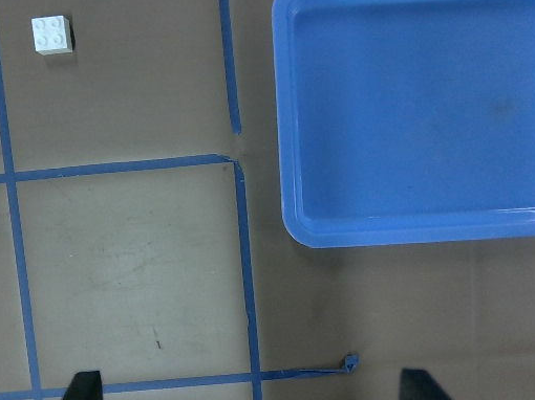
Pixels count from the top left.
1. How much lateral travel brings the tool tip in line with the block at column 50, row 28 in centimeters? Leave out the unit. Count left as positive.
17.5
2. Along the tool's pointing axis, how far past the tip is the block at column 50, row 28 in centimeters? Leave out the unit.
34.0
